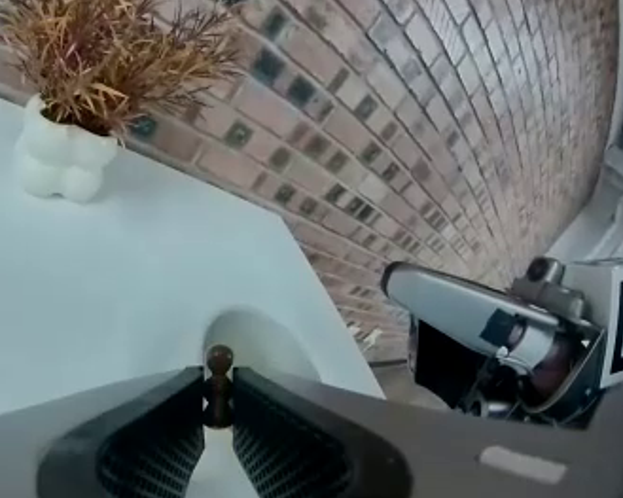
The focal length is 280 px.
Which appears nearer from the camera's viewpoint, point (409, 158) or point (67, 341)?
point (67, 341)

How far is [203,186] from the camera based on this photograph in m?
0.469

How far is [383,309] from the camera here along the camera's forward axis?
136.2cm

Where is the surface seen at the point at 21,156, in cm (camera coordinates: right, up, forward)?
(-25.0, 8.6, 15.9)

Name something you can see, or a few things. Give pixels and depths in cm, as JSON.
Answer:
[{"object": "spoon", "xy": [218, 366], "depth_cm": 10.4}]

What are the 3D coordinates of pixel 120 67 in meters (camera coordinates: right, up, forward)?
(-0.131, 0.137, 0.153)

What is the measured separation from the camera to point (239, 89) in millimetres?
407

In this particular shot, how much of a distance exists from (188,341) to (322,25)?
0.491m

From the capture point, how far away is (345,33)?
426mm

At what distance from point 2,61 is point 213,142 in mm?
352

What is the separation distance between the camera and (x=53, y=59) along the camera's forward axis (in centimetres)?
12.4

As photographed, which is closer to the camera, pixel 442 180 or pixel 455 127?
pixel 455 127

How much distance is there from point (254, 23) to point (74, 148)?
1.064ft

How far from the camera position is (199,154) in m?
0.448

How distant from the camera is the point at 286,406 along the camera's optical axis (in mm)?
78

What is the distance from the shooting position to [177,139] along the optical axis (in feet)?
1.336

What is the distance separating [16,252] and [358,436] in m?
0.250

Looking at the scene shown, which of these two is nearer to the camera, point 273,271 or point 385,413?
point 385,413
